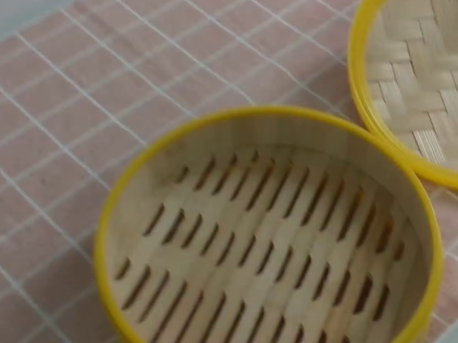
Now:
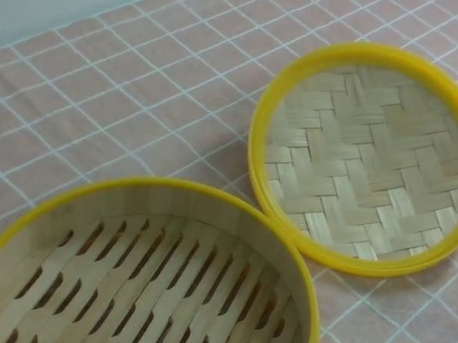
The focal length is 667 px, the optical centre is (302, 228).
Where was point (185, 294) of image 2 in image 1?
[301, 223]
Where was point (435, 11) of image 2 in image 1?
out of view
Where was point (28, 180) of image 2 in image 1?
[138, 120]
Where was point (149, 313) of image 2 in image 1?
[269, 243]
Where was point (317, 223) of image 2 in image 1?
[427, 141]
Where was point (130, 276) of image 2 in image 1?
[247, 208]
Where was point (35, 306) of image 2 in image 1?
[163, 242]
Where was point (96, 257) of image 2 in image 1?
[212, 191]
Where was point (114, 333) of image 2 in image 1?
[238, 264]
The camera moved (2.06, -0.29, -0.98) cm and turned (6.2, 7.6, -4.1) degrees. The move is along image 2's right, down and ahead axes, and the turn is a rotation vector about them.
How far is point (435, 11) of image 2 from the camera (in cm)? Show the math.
Same point in image 1: out of view, so can't triangulate
Depth ≈ 86.8 cm
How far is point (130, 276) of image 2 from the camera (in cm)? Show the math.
Same point in image 1: (247, 208)
Lens distortion: small
With the camera's turn undone = (247, 208) rotated by (-6.2, -7.6, 4.1) degrees = (155, 273)
Shift in x = 155 − 130 = 25 px
Pixels from centre = 155 − 302 = -147 px
Depth = (focal length × move right − pixels from centre × move ahead) / shift = (667 × 2.06 − (-147) × (-0.98)) / 25 = (1374.02 − 144.06) / 25 = 1229.96 / 25 = 49.2 cm
